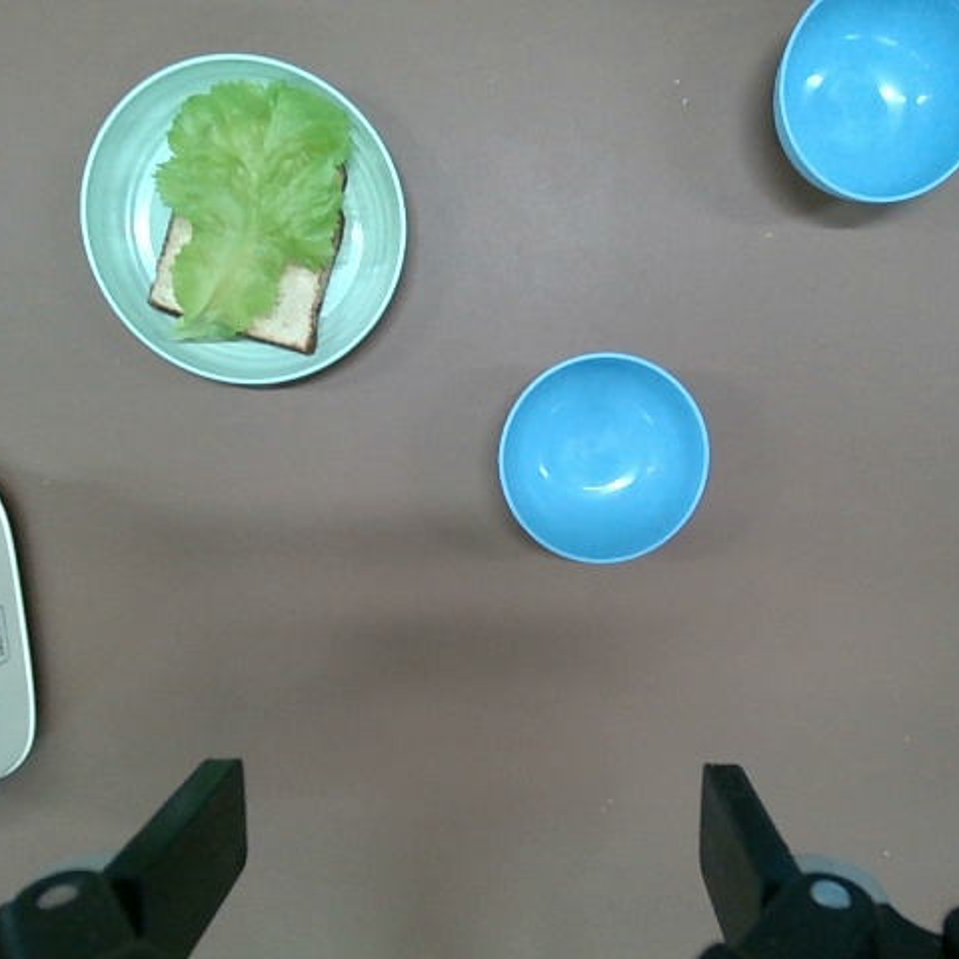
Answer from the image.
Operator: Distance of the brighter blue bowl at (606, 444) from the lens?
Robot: 53.1 cm
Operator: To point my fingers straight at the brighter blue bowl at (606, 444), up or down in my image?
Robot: up
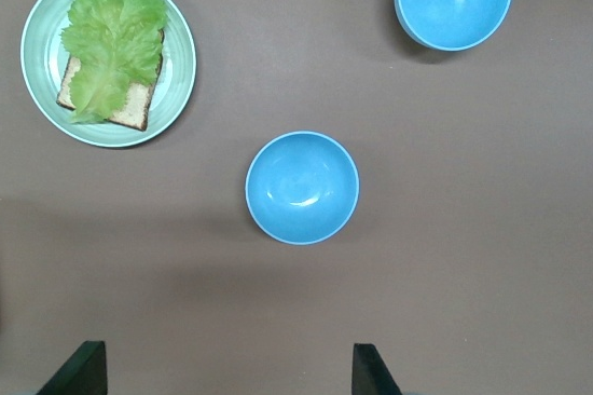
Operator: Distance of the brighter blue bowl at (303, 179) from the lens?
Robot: 53.0 cm
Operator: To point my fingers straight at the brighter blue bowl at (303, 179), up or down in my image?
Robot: up
